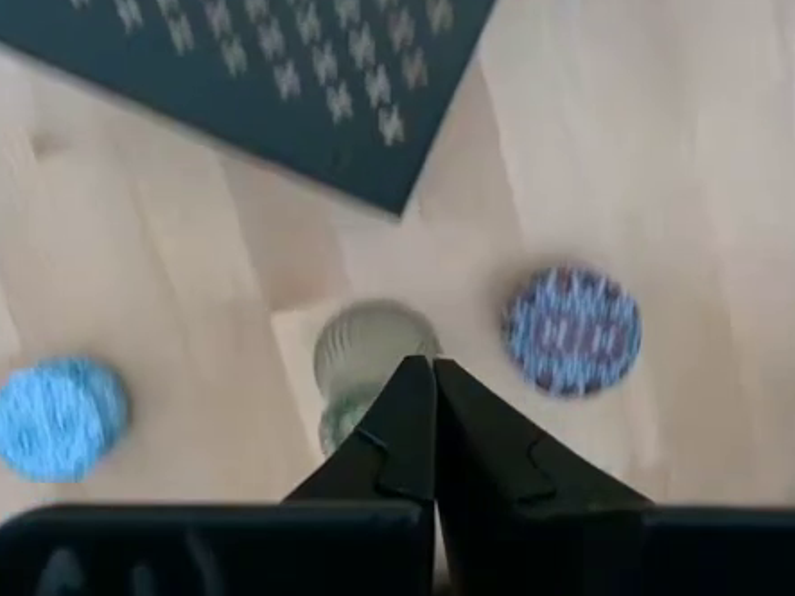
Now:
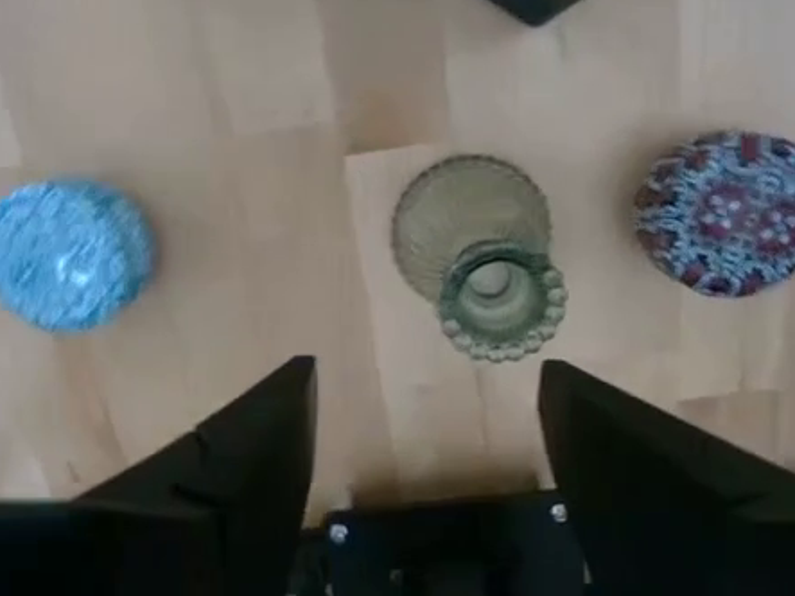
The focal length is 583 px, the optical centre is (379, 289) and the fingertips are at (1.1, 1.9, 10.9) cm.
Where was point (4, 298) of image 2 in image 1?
[9, 462]
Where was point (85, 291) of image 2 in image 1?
[71, 447]
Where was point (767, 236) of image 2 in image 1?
[594, 347]
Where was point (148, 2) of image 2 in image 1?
[108, 216]
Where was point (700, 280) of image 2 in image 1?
[553, 386]
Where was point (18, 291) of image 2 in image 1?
[20, 455]
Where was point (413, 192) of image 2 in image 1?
[326, 337]
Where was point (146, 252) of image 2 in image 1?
[119, 407]
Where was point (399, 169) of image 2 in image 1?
[313, 320]
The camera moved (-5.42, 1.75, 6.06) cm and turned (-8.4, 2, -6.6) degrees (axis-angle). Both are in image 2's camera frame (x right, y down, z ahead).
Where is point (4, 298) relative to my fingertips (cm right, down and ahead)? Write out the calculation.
Same point in image 1: (9, 462)
Lens distortion: small
With the camera's turn undone = (9, 462) rotated by (8.4, -2, 6.6) degrees = (-22, 331)
Disparity in y = 331 − 298 = 33 px
Pixels from centre = 331 − 289 = 42 px
Depth = (focal length × move down − pixels from centre × move ahead) / disparity = (583 × 1.75 − 42 × 6.06) / 33 = (1020.25 − 254.52) / 33 = 765.73 / 33 = 23.2 cm
Right of the camera ≈ -15.1 cm
Down from the camera ≈ 0.4 cm
Offset = (right, down, depth) − fingertips = (-15.1, 0.4, 23.2) − (1.1, 1.9, 10.9) = (-16.2, -1.5, 12.3) cm
Is that point where the fingertips would close? no
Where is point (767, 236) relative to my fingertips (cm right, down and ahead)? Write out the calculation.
Same point in image 1: (594, 347)
Lens distortion: small
With the camera's turn undone = (594, 347) rotated by (8.4, -2, 6.6) degrees = (567, 284)
Disparity in x = 567 − 767 = -200 px
Pixels from centre = 567 − 379 = 188 px
Depth = (focal length × move right − pixels from centre × move ahead) / disparity = (583 × (-5.42) − 188 × 6.06) / (-200) = (-3159.86 − 1139.28) / (-200) = -4299.14 / (-200) = 21.5 cm
Right of the camera ≈ 14.5 cm
Down from the camera ≈ -2.0 cm
Offset = (right, down, depth) − fingertips = (14.5, -2.0, 21.5) − (1.1, 1.9, 10.9) = (13.4, -3.9, 10.6) cm
Is that point where the fingertips would close? no
